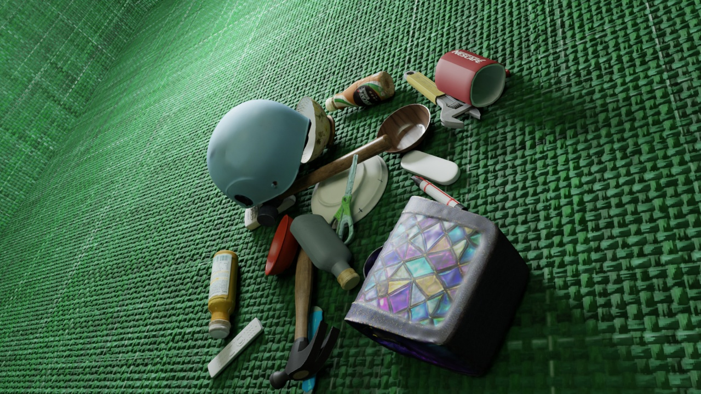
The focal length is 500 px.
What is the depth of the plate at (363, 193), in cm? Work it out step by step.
Edge pixels: (311, 211), (388, 173)
Actual size across the line of sight ~ 17.0 cm
Apparent size = sqrt((388 - 311)**2 + (211 - 173)**2) = 86 px
Depth = focal length * actual size / apparent size = 500 * 17.0 / 86 = 98.8 cm
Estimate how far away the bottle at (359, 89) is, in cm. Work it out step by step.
Edge pixels: (325, 108), (393, 81)
Actual size across the line of sight ~ 16.4 cm
Apparent size = sqrt((393 - 325)**2 + (108 - 81)**2) = 73 px
Depth = focal length * actual size / apparent size = 500 * 16.4 / 73 = 112.3 cm
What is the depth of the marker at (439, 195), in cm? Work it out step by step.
Edge pixels: (413, 175), (462, 209)
Actual size across the line of sight ~ 10.2 cm
Apparent size = sqrt((462 - 413)**2 + (209 - 175)**2) = 60 px
Depth = focal length * actual size / apparent size = 500 * 10.2 / 60 = 85.0 cm
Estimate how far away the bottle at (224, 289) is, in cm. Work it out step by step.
Edge pixels: (226, 249), (218, 339)
Actual size across the line of sight ~ 18.1 cm
Apparent size = sqrt((226 - 218)**2 + (339 - 249)**2) = 90 px
Depth = focal length * actual size / apparent size = 500 * 18.1 / 90 = 100.6 cm
